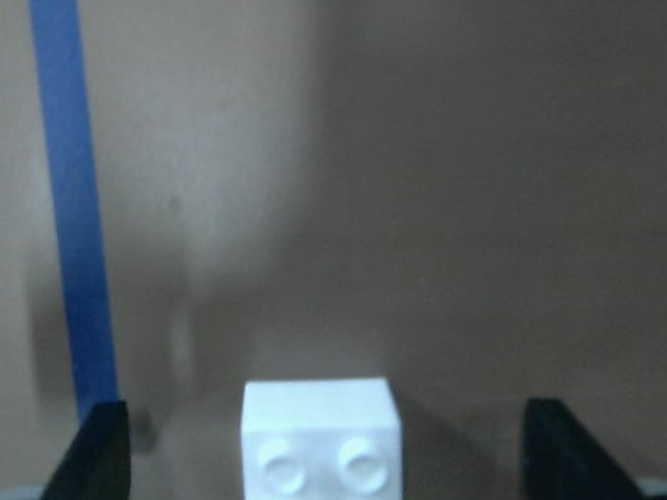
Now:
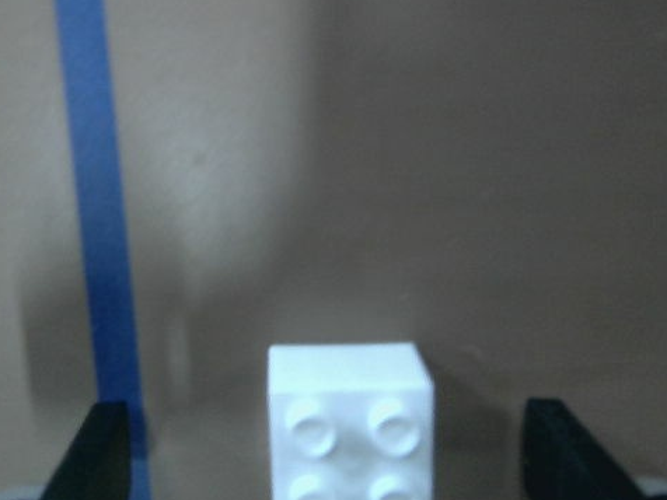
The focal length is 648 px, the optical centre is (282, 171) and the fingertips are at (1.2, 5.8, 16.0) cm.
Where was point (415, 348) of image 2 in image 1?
[386, 384]
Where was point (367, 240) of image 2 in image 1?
[339, 279]
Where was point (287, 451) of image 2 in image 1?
[259, 486]
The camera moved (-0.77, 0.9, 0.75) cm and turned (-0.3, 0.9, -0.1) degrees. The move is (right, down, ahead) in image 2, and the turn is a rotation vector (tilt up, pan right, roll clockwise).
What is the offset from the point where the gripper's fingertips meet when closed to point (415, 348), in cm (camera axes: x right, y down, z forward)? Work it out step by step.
Same point in image 1: (386, 384)
Lens distortion: small
With the camera's turn undone = (386, 384) rotated by (0.3, -0.9, 0.1) degrees = (375, 380)
Shift in x = 375 - 415 = -40 px
Pixels from centre = 375 - 282 = 93 px
Depth = (focal length × move right - pixels from centre × move ahead) / shift = (648 × (-0.77) - 93 × 0.75) / (-40) = (-498.96 - 69.75) / (-40) = -568.71 / (-40) = 14.2 cm
Right of the camera = (x - centre x) × depth / focal length = (415 - 282) × 14.2 / 648 = 2.9 cm
Down from the camera = (y - centre y) × depth / focal length = (348 - 171) × 14.2 / 648 = 3.9 cm
Offset = (right, down, depth) - fingertips = (2.9, 3.9, 14.2) - (1.2, 5.8, 16.0) = (1.7, -1.9, -1.8) cm
Between the fingers? no
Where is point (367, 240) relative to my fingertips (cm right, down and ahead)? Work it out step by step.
Same point in image 1: (339, 279)
Lens distortion: small
With the camera's turn undone = (339, 279) rotated by (0.3, -0.9, 0.1) degrees = (329, 275)
Shift in x = 329 - 367 = -38 px
Pixels from centre = 329 - 282 = 47 px
Depth = (focal length × move right - pixels from centre × move ahead) / shift = (648 × (-0.77) - 47 × 0.75) / (-38) = (-498.96 - 35.25) / (-38) = -534.21 / (-38) = 14.1 cm
Right of the camera = (x - centre x) × depth / focal length = (367 - 282) × 14.1 / 648 = 1.8 cm
Down from the camera = (y - centre y) × depth / focal length = (240 - 171) × 14.1 / 648 = 1.5 cm
Offset = (right, down, depth) - fingertips = (1.8, 1.5, 14.1) - (1.2, 5.8, 16.0) = (0.6, -4.3, -1.9) cm
Between the fingers? no
